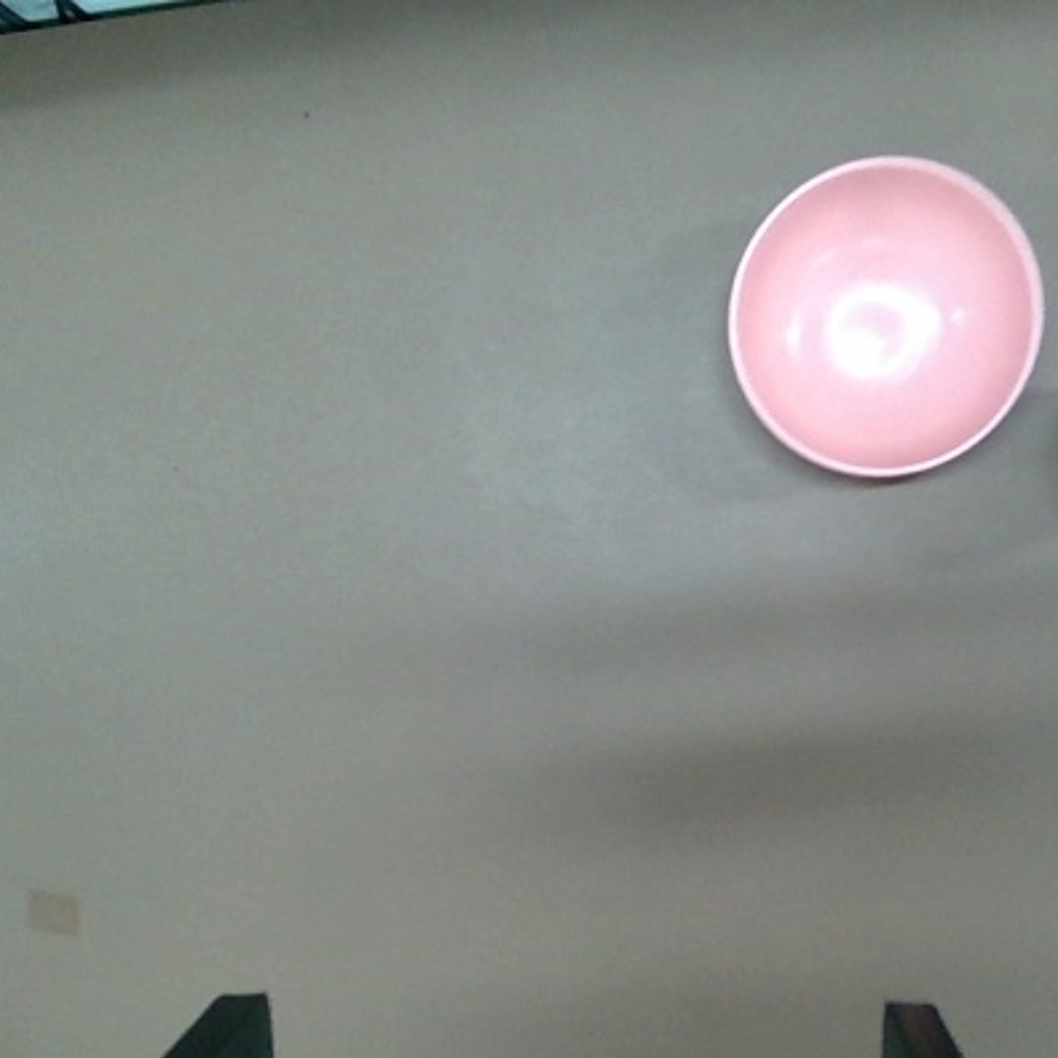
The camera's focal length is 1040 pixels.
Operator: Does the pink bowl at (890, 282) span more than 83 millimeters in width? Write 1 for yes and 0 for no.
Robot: 1
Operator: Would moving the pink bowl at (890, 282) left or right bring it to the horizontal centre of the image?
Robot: left
